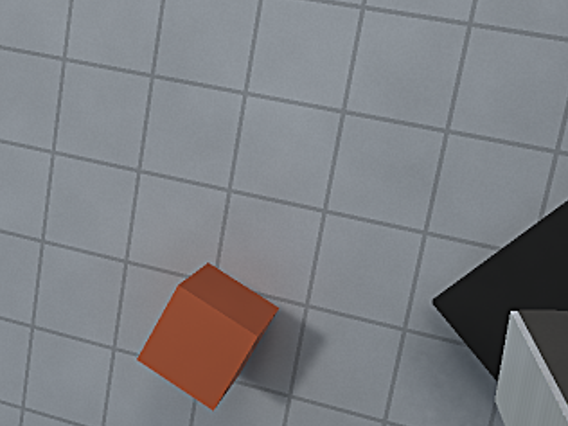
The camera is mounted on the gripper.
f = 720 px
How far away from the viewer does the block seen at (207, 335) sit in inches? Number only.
9.4
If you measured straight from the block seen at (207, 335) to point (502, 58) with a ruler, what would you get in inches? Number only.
5.2
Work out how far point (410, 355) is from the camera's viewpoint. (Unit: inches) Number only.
10.2
